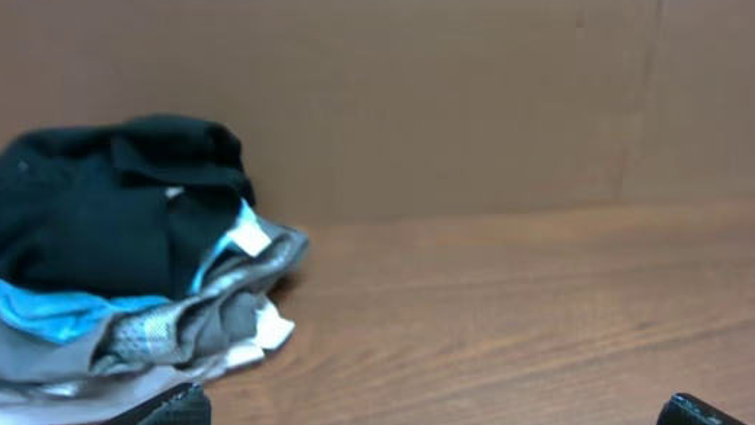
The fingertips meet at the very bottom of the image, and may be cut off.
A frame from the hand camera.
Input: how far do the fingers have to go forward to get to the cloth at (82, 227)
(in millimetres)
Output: 222mm
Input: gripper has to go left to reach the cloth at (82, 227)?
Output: Yes
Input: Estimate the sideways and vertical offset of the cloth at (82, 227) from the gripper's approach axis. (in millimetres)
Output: Left by 244mm, then down by 59mm
